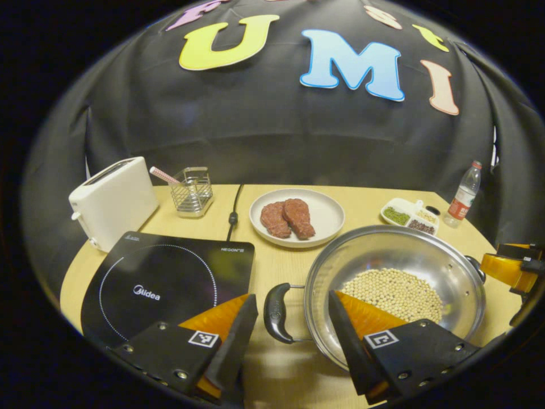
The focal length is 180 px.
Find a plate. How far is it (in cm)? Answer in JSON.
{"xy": [325, 209], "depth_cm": 47.8}
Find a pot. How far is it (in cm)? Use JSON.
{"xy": [398, 247], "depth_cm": 27.4}
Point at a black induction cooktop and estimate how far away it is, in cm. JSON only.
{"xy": [166, 277], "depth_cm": 19.8}
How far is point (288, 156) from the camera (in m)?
0.584
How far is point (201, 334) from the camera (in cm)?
7.2
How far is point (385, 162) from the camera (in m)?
0.611
